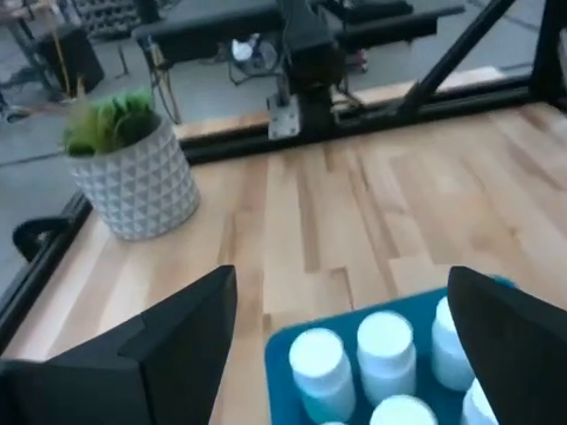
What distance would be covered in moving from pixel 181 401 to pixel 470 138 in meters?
0.613

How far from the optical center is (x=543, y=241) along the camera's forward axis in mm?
384

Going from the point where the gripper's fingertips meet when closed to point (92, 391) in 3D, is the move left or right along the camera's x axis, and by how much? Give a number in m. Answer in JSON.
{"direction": "left", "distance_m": 0.041}

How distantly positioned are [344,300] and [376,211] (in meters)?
0.148

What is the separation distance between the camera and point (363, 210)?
494 millimetres

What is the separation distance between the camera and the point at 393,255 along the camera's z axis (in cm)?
41.9

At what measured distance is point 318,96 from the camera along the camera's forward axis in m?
0.595

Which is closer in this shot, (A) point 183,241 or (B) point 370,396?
(B) point 370,396

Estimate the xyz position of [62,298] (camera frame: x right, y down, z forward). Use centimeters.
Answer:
(-27.1, 10.5, 48.4)

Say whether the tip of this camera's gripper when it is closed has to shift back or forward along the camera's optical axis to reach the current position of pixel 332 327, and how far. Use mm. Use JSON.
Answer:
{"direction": "forward", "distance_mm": 177}

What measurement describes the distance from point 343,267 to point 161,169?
10.06 inches

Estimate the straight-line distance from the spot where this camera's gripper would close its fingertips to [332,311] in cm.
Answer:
28.3

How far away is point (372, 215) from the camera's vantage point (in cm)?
48.1

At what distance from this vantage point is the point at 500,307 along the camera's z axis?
0.258ft

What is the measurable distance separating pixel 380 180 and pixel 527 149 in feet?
0.708

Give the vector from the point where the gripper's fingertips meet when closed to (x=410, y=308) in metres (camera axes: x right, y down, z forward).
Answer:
(0.080, 0.054, 0.178)

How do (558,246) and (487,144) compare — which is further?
(487,144)

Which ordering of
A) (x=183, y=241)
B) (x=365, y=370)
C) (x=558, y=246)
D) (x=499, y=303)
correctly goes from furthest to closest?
1. (x=183, y=241)
2. (x=558, y=246)
3. (x=365, y=370)
4. (x=499, y=303)

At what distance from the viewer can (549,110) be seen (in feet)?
1.961

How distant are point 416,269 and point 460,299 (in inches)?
12.46

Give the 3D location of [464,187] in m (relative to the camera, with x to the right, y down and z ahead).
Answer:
(0.239, -0.033, 0.488)

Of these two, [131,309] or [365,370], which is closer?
[365,370]

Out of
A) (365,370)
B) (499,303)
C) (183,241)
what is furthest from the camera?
(183,241)

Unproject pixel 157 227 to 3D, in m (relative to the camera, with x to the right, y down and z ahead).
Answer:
(-0.165, 0.020, 0.518)

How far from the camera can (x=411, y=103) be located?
61.0 cm

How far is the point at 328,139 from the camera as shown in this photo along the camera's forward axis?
2.126 ft

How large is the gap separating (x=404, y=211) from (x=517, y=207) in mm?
132
